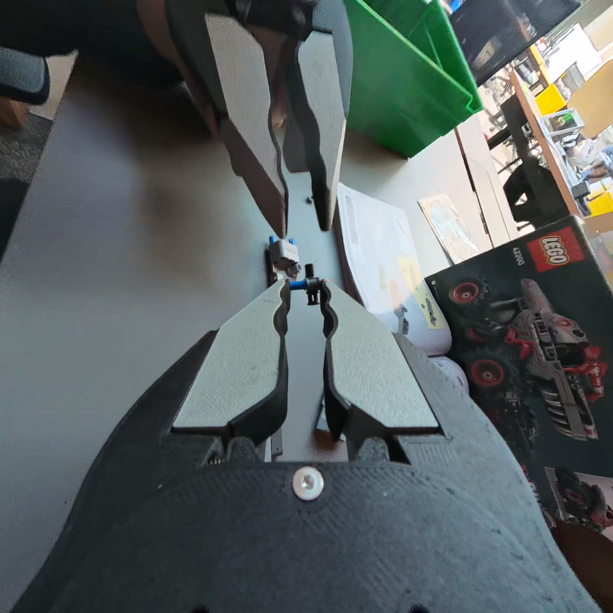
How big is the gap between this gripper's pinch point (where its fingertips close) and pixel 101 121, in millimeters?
179

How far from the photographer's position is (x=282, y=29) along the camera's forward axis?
0.139 metres

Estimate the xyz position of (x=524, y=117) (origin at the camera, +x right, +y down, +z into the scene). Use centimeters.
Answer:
(140.7, -121.9, 166.3)

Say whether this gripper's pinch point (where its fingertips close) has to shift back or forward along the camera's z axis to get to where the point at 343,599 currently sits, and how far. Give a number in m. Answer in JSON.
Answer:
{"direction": "back", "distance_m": 0.116}

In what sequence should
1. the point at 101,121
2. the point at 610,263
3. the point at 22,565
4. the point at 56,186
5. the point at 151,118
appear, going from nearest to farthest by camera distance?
the point at 22,565 → the point at 56,186 → the point at 101,121 → the point at 151,118 → the point at 610,263

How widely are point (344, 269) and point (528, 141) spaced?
216.4cm

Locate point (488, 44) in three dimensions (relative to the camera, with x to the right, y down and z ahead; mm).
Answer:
(789, -1134, 1113)

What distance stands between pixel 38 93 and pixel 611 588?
66.5 centimetres

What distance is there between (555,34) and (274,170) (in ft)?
23.696

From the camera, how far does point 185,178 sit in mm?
194

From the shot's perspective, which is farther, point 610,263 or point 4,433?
point 610,263

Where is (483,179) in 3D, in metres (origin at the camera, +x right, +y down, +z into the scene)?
(0.391, -0.281, 0.569)

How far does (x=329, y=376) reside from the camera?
78 millimetres

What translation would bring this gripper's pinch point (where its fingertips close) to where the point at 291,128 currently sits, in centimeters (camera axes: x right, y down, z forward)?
(-0.9, -10.6, 2.0)

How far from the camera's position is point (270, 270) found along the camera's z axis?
0.689 feet

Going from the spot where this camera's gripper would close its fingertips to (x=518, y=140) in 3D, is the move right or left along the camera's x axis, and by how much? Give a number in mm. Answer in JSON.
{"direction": "right", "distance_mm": 1367}

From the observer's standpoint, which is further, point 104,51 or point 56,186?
point 104,51

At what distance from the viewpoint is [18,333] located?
12.3cm

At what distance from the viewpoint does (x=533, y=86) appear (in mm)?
3896

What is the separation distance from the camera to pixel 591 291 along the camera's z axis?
0.201 meters

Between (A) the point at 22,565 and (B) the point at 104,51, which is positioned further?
(B) the point at 104,51

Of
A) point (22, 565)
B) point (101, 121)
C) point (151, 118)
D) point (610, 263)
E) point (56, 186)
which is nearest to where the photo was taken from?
point (22, 565)

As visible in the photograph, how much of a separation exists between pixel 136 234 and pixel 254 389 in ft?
0.488

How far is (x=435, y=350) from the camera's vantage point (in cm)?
27.3

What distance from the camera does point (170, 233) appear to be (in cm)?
17.6

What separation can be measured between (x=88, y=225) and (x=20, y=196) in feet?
0.796

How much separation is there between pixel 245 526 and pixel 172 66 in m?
0.274
